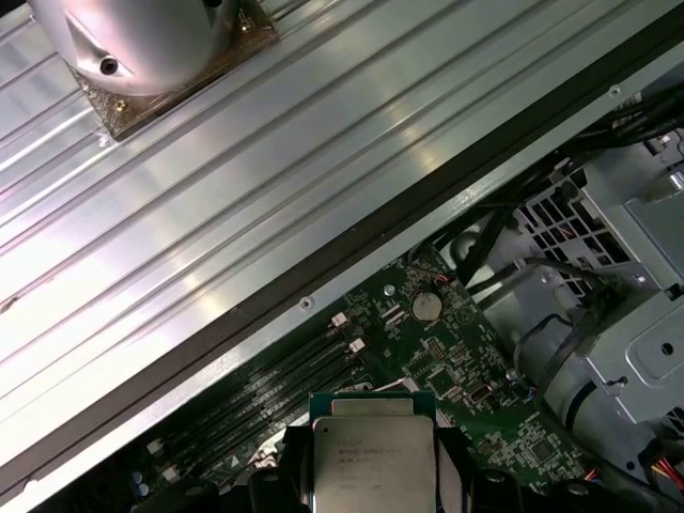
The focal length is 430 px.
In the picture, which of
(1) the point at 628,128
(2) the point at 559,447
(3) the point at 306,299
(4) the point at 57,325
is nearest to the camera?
(3) the point at 306,299

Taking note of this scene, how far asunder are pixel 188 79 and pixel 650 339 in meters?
0.351

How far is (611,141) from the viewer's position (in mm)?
212

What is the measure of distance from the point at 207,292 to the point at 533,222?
0.240 metres

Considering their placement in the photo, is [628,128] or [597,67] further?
[628,128]

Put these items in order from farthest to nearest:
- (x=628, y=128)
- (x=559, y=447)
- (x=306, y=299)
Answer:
1. (x=559, y=447)
2. (x=628, y=128)
3. (x=306, y=299)

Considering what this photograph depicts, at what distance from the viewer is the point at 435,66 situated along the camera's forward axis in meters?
0.330

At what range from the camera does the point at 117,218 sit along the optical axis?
32.9cm

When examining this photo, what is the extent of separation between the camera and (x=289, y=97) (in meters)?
0.333

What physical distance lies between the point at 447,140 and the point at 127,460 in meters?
0.324

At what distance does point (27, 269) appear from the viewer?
0.329m

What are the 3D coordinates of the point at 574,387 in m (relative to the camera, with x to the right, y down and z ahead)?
(0.163, 0.087, 0.292)

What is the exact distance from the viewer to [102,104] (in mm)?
332

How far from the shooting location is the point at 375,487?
0.145 m

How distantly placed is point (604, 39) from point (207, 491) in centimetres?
39.7

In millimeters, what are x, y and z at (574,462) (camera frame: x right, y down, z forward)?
(156, 133, 279)

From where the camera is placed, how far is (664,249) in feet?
0.699

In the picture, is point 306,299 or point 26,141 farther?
point 26,141

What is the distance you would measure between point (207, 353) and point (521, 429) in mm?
230

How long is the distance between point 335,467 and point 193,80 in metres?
0.308

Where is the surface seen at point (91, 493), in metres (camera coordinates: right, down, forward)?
(-0.169, 0.157, 0.285)

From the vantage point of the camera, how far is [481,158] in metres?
0.153
